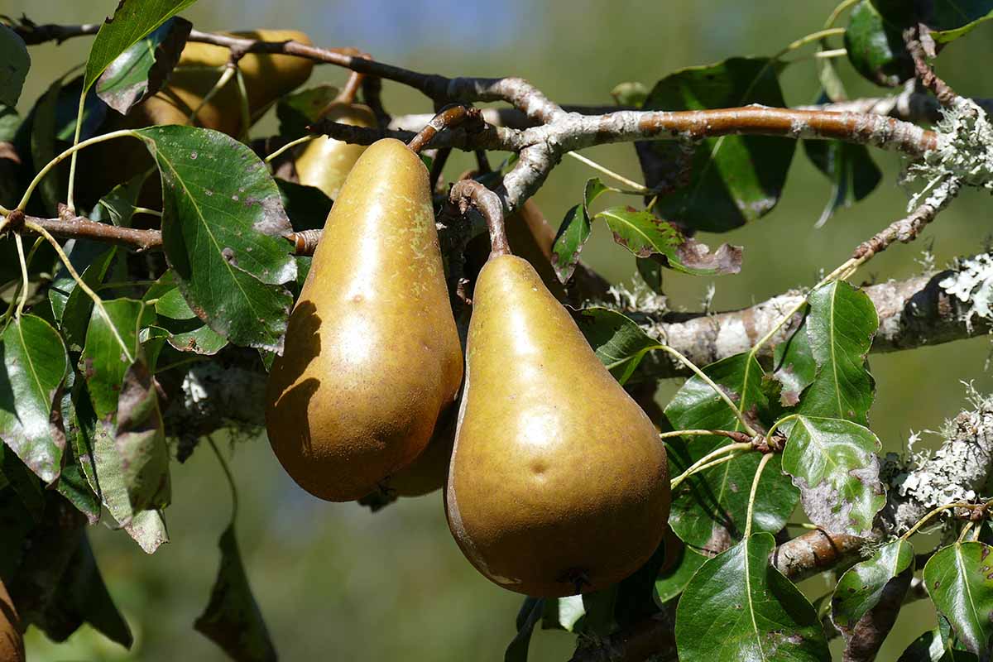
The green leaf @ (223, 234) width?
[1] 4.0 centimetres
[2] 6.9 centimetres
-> 1
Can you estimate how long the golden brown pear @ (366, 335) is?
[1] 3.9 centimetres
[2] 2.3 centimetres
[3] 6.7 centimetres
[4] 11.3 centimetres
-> 4
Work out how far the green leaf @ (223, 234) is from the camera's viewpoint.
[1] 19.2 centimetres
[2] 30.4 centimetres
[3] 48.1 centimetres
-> 3
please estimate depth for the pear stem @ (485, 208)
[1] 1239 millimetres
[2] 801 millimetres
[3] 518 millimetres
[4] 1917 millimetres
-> 3
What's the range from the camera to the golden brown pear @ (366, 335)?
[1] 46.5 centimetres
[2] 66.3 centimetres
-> 1
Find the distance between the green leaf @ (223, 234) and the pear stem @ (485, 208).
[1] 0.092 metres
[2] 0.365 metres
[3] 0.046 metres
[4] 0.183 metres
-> 1
